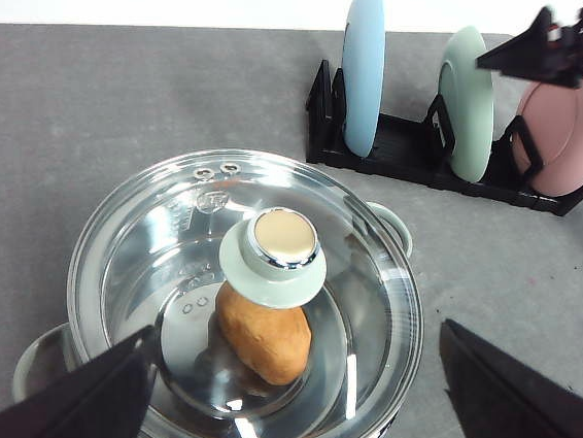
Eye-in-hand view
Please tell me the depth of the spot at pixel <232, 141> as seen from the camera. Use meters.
0.614 meters.
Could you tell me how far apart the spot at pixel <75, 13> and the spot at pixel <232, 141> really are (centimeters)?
29.4 centimeters.
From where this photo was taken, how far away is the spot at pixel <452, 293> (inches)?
21.9 inches.
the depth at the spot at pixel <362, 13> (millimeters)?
510 millimeters.
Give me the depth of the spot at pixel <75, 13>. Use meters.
0.667 meters.
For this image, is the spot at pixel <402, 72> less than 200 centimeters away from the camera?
Yes.
